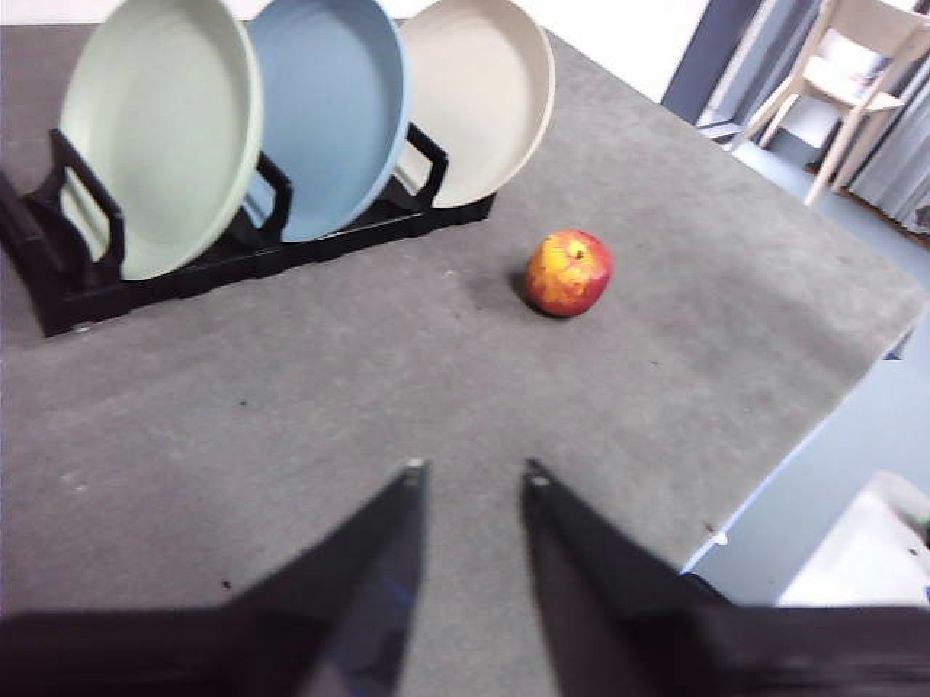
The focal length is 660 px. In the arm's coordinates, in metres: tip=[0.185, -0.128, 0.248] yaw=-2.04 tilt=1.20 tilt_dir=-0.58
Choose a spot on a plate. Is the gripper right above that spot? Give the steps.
Plate: pixel (163, 109)
Where the gripper would land: below the picture
Error right in the picture ≈ -0.187 m
Error up in the picture ≈ 0.378 m
Picture right, in the arm's axes = (cos(yaw), sin(yaw)) = (cos(-2.04), sin(-2.04)) = (-0.452, -0.892)
Picture up, in the arm's axes = (-sin(yaw), cos(yaw)) = (0.892, -0.452)
Move = error right · picture right + error up · picture up = -0.187 · (-0.452, -0.892) + 0.378 · (0.892, -0.452) = (0.422, -0.004) m
New position = tip + move = (0.185, -0.128) + (0.422, -0.004) = (0.607, -0.132) m
Distance to move = √(0.422² + (-0.004)²) = 0.422 m
Lined up (within 0.02 m)? 0.422 ≥ 0.02, so no
